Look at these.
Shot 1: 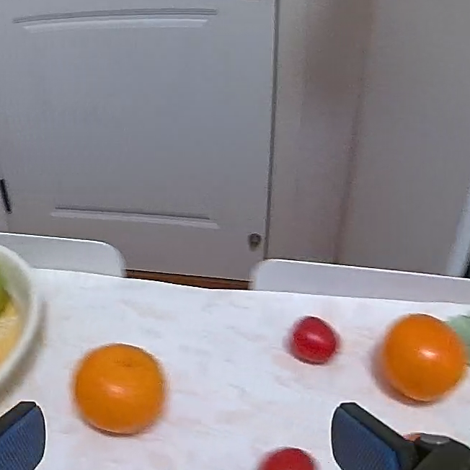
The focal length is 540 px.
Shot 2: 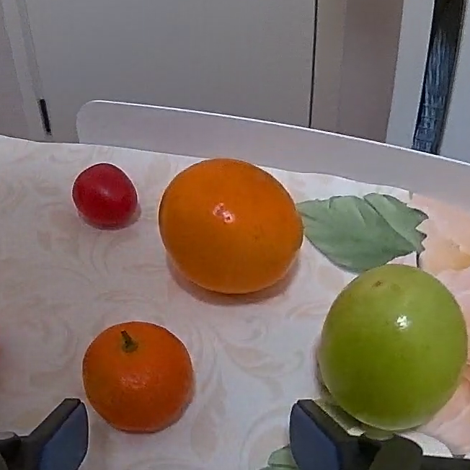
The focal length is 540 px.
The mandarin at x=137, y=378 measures 0.038 meters across.
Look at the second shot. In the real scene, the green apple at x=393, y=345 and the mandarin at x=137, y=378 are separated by 0.081 meters, point to point.
